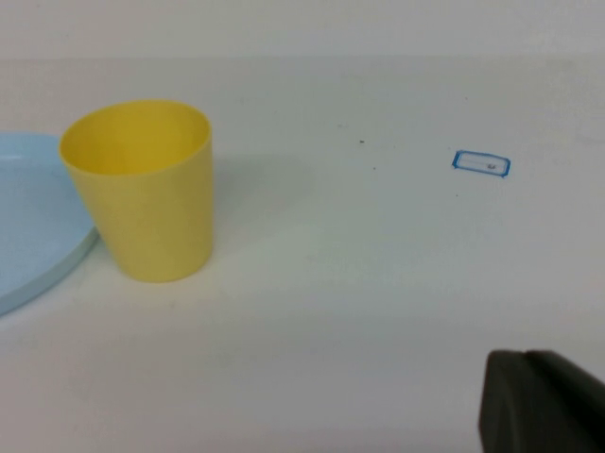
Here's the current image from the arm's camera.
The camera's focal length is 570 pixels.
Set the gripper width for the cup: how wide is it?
0.065 metres

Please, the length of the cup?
0.102 metres

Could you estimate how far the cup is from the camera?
0.270 metres

